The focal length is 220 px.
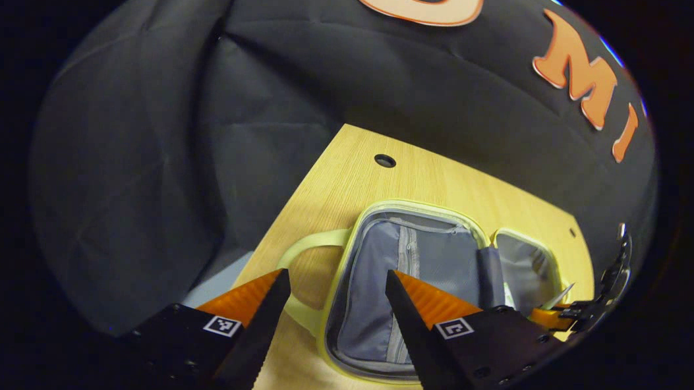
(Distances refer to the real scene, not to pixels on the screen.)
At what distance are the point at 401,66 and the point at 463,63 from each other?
16.0 centimetres

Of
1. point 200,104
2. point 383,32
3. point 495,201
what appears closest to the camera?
point 383,32

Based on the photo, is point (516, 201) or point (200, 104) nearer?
point (200, 104)

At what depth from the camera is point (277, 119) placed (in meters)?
0.607

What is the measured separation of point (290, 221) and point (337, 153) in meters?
0.244

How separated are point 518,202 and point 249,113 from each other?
39.84 inches

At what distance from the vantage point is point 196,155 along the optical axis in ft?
1.837

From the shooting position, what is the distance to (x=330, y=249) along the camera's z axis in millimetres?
298

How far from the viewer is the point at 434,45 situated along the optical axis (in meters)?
0.341

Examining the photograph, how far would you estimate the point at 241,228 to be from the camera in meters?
0.878

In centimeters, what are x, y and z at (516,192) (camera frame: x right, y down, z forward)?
(66.4, -0.1, 63.1)

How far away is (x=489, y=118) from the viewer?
450mm

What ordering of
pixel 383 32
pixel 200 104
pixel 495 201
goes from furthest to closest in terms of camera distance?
pixel 495 201, pixel 200 104, pixel 383 32

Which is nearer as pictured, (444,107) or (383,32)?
(383,32)

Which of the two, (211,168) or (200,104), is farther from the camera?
(211,168)

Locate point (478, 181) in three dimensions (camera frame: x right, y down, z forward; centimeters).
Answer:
(43.4, -4.4, 59.7)

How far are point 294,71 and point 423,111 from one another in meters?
0.380

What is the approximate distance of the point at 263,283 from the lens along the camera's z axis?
0.116 m

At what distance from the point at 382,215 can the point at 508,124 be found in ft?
1.621

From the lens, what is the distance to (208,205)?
72.4 centimetres

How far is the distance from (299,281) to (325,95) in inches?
20.91

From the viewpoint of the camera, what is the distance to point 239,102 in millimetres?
534

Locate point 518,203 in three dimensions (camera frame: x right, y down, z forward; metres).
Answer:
(0.638, 0.049, 0.594)
